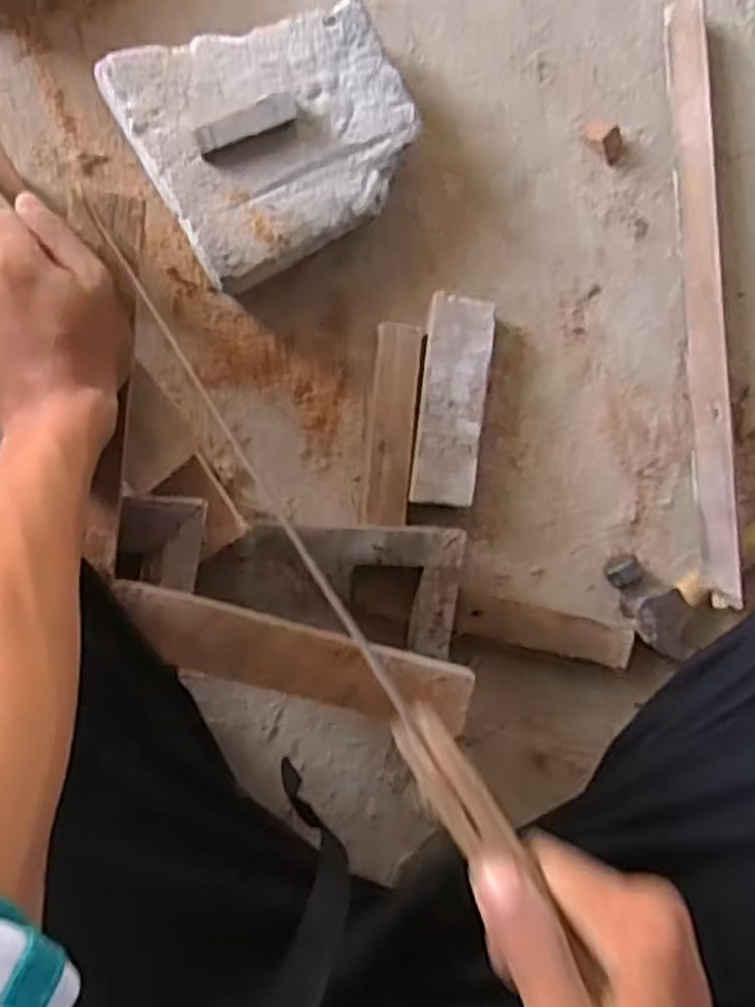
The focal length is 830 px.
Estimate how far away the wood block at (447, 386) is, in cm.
70.0
